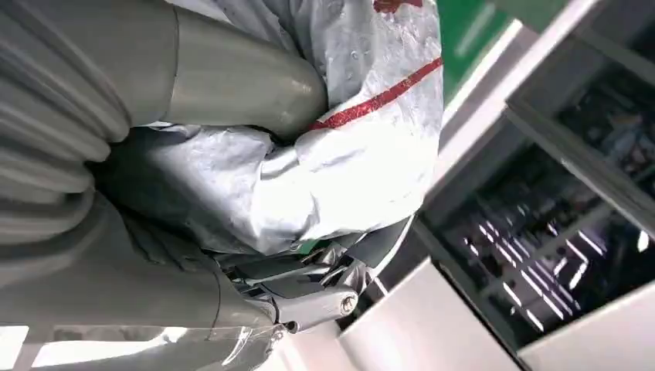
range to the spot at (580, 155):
237 centimeters
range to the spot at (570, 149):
241 centimeters
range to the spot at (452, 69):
61 centimeters
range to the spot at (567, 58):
243 centimeters
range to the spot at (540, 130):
252 centimeters
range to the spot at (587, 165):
233 centimeters
